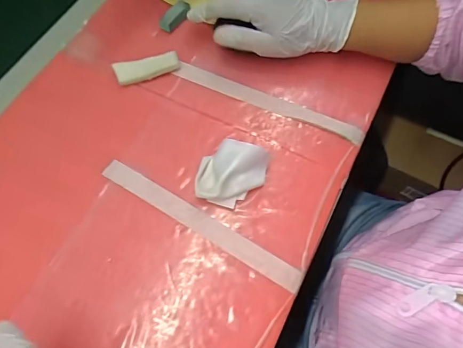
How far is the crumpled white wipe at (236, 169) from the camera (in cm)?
34.8
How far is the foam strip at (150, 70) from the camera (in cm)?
40.2
